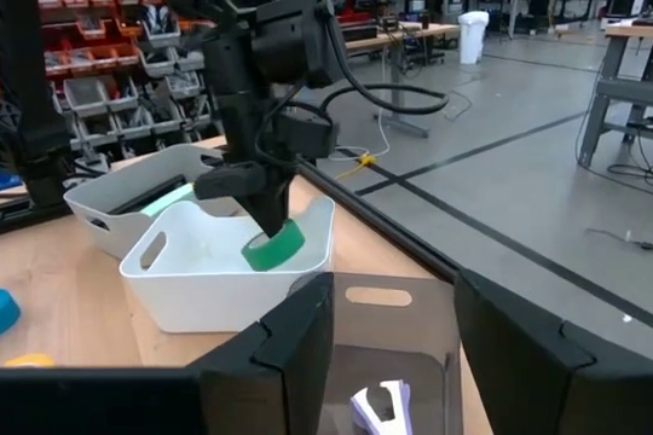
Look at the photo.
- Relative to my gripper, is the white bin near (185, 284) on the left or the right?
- Left, as far as I can tell.
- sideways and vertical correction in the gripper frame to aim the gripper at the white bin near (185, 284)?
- Move 16.4cm to the left and 12.1cm down.
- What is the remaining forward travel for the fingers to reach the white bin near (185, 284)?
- About 21.1cm, forward only.
